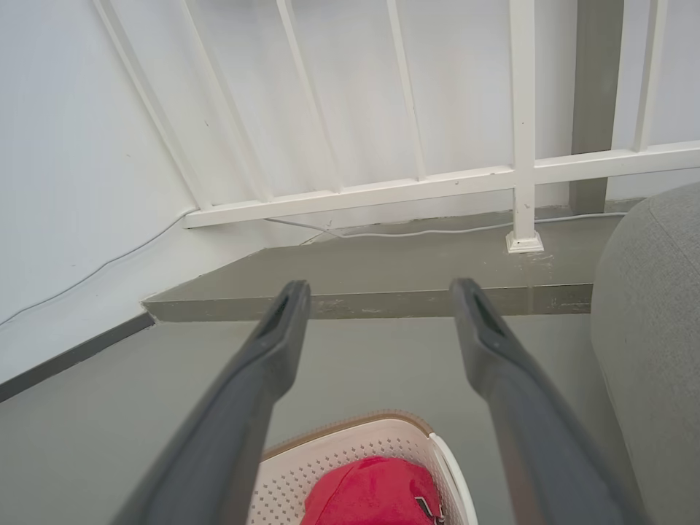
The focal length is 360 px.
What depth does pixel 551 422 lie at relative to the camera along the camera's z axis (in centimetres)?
6.4

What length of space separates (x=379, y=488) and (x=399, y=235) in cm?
60.3

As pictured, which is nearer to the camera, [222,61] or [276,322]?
[276,322]

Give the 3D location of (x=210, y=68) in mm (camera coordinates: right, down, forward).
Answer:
(-277, -386, 718)

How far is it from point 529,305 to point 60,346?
1145 mm

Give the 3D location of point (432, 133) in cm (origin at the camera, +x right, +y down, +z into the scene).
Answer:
(21.1, -32.6, 89.9)

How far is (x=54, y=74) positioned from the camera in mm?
738

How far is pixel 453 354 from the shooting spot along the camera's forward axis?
64.9cm

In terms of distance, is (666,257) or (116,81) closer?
(666,257)

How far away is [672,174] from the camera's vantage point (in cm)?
75.6

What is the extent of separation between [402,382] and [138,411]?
558 millimetres

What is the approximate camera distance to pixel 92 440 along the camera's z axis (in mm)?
728

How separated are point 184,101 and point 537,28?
0.809 meters

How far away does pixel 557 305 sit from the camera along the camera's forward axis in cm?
64.8

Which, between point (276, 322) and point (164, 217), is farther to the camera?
point (164, 217)

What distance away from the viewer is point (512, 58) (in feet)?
1.876

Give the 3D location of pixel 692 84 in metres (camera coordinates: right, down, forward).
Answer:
(0.674, -0.352, 0.646)

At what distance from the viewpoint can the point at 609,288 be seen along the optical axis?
1.311 ft

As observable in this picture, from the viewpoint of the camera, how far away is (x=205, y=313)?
37.63 inches

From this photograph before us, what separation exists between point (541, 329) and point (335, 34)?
0.789 metres

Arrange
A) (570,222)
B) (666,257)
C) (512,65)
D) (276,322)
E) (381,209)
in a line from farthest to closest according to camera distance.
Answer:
1. (381,209)
2. (570,222)
3. (512,65)
4. (666,257)
5. (276,322)

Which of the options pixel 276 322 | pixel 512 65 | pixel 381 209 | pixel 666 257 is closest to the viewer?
pixel 276 322

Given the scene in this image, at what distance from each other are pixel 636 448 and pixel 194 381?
2.528 feet
